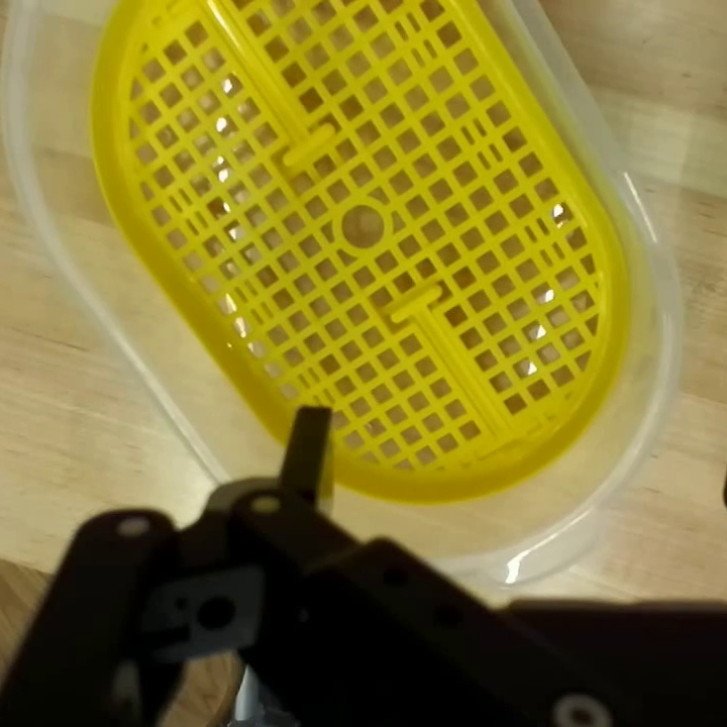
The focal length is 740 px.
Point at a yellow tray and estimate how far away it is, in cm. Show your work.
Position in the image: (361, 218)
Endpoints: (190, 322), (539, 105)
Size in pixels = √((539 − 190)² + (322 − 105)²) = 411 px
Actual size ≈ 16.3 cm
Distance from the camera = focal length × actual size / size in pixels = 740 × 16.3 / 411 = 29.3 cm
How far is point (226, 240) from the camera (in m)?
0.301
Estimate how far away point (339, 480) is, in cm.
32.0
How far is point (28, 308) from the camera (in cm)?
33.4
